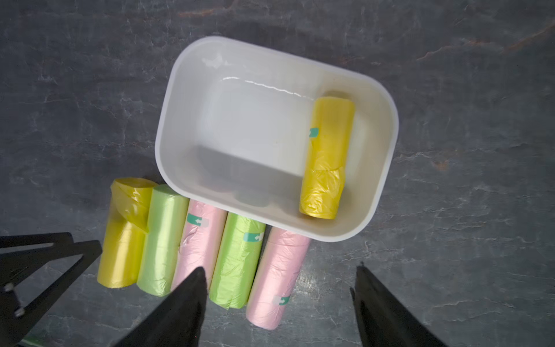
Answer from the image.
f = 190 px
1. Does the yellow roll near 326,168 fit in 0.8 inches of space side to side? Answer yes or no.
No.
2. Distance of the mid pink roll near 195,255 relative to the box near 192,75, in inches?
Approx. 8.1 inches.
